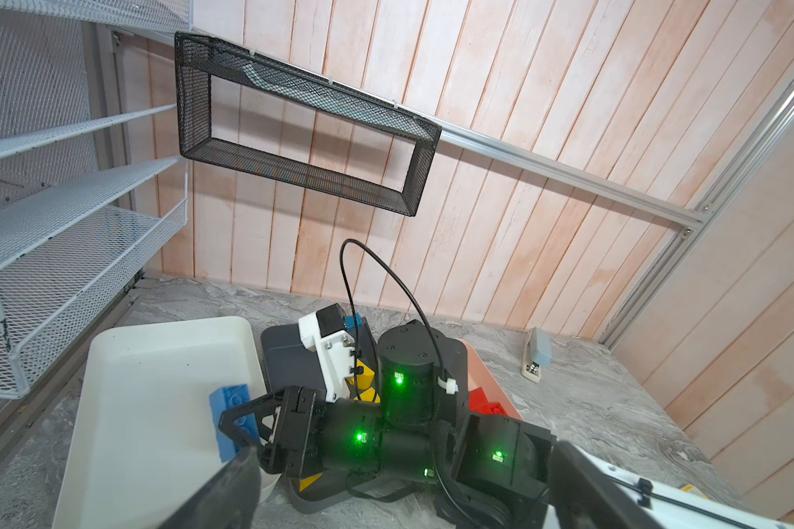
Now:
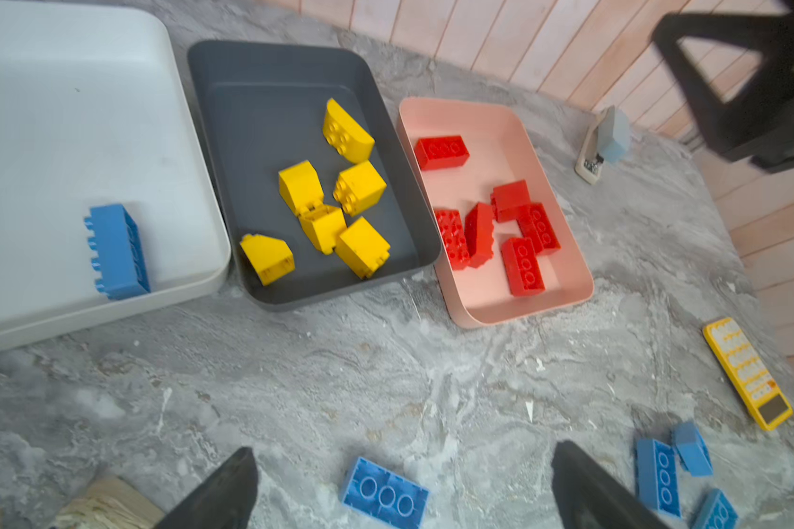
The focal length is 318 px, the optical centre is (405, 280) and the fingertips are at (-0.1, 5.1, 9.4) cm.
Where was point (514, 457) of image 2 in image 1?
out of view
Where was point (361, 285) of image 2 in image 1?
[371, 483]
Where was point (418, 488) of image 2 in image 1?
out of view
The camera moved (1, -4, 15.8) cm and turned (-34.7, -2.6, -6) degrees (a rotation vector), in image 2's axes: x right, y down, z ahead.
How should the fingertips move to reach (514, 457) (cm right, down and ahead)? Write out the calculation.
Same point in image 1: out of view, so can't triangulate
Depth by eye ≈ 31.1 cm
Right of the camera ≈ 10.7 cm
Down from the camera ≈ 16.1 cm
From the fingertips = (right, down, depth) − fingertips = (10.7, 16.1, 31.1) − (-0.1, 5.1, 9.4) = (10.8, 11.0, 21.7) cm
If I closed now, would that point be between the fingertips? no
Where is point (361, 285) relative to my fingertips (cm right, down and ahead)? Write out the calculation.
Same point in image 1: (371, 483)
Lens distortion: small, but non-square pixels can throw off triangulation
Depth by eye ≈ 27.9 cm
Right of the camera = (x − centre x) × depth ÷ focal length = (361 − 405) × 27.9 ÷ 318 = -3.9 cm
Down from the camera = (y − centre y) × depth ÷ focal length = (285 − 280) × 27.9 ÷ 318 = 0.4 cm
From the fingertips = (right, down, depth) − fingertips = (-3.9, 0.4, 27.9) − (-0.1, 5.1, 9.4) = (-3.8, -4.7, 18.5) cm
If I closed now, would that point be between the fingertips? no
